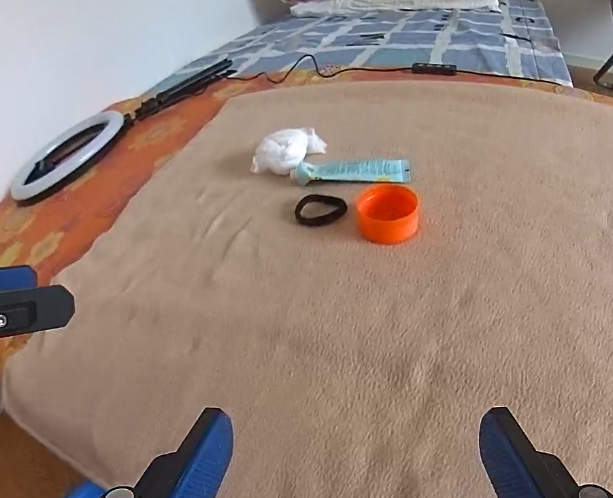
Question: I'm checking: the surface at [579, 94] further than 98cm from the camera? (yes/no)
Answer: No

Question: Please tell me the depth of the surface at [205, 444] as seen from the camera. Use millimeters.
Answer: ~93mm

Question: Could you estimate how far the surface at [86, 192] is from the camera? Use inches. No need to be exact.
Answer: ~21in

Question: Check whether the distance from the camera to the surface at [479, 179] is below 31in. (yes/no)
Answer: Yes

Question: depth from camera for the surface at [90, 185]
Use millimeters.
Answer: ~555mm

